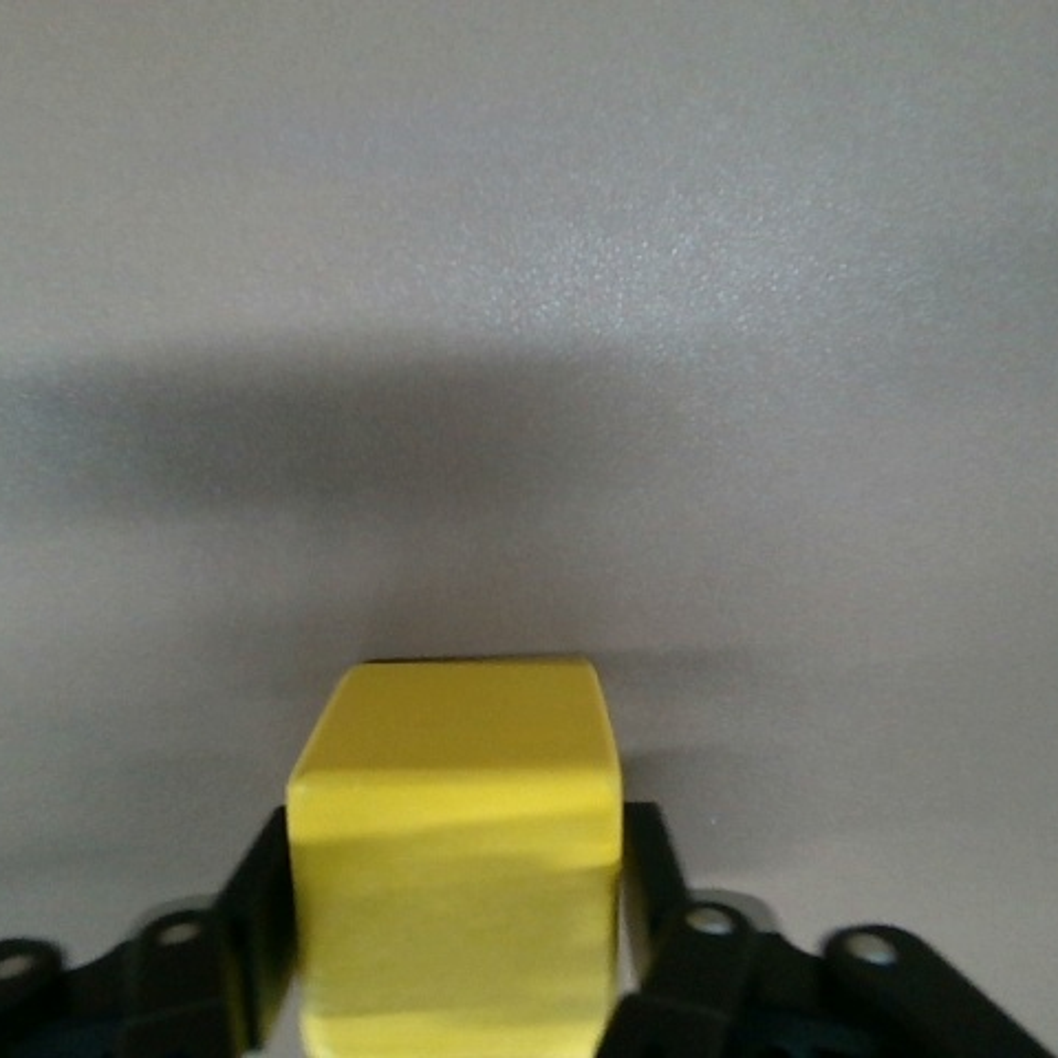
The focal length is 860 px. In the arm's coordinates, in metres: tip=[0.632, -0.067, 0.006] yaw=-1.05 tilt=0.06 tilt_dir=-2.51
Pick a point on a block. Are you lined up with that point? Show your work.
Block: at (455, 836)
Going straight down, the gripper lands at: (467, 842)
Gap right in the picture ≈ 0.000 m
Gap up in the picture ≈ 0.021 m
Picture right, in the arm's axes = (cos(yaw), sin(yaw)) = (cos(-1.05), sin(-1.05)) = (0.498, -0.867)
Picture up, in the arm's axes = (-sin(yaw), cos(yaw)) = (0.867, 0.498)
Move = gap right * picture right + gap up * picture up = 0.000 * (0.498, -0.867) + 0.021 * (0.867, 0.498) = (0.018, 0.010) m
Target = tip + move = (0.632, -0.067) + (0.018, 0.010) = (0.650, -0.057) m
Distance to move = sqrt(0.018^2 + 0.010^2) = 0.021 m
Lined up (within 0.02 m)? 0.021 >= 0.02, so no
